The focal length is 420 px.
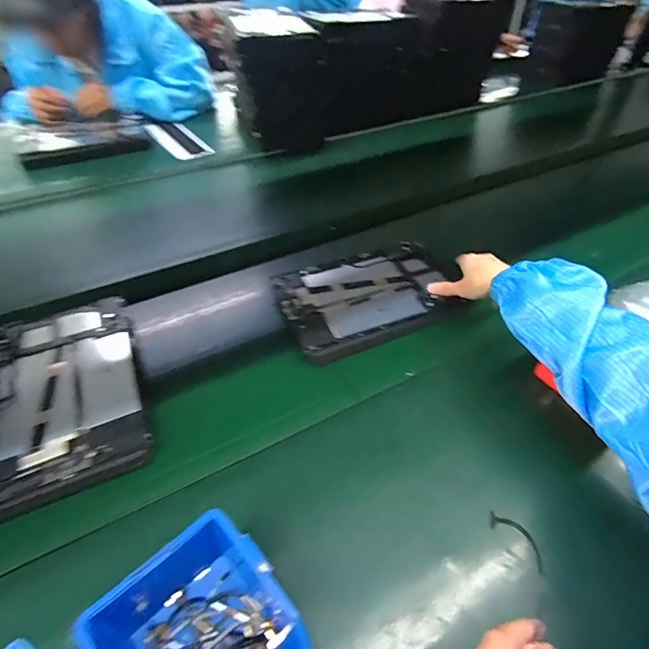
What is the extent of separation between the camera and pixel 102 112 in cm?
97.3

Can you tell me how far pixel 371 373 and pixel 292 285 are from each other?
17.5cm

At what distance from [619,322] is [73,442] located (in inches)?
21.39

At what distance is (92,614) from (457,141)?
3.717 feet

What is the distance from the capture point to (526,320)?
414mm

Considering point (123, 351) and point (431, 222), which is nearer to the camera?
point (123, 351)

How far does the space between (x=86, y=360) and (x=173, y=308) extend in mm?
127

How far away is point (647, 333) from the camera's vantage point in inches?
13.66

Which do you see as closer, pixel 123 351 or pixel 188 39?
pixel 123 351

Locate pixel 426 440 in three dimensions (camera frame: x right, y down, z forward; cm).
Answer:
(12.1, 13.4, 49.1)

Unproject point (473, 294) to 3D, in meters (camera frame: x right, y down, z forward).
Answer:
(0.181, -0.037, 0.499)

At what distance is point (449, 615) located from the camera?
1.138 feet

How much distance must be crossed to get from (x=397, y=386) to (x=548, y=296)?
20.4 cm

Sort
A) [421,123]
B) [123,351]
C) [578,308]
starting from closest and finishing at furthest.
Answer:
[578,308] → [123,351] → [421,123]

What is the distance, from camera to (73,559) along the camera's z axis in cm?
39.5

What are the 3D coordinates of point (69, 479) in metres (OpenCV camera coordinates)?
(-0.246, 0.149, 0.432)

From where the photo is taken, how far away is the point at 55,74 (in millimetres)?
1026

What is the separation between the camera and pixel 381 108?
3.277 ft

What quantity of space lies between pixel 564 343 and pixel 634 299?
10.18 inches

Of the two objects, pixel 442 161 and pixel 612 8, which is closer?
pixel 442 161

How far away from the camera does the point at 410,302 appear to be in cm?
57.7

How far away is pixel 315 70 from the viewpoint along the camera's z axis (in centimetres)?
92.5

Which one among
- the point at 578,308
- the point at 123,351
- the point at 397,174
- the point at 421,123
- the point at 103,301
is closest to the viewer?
the point at 578,308
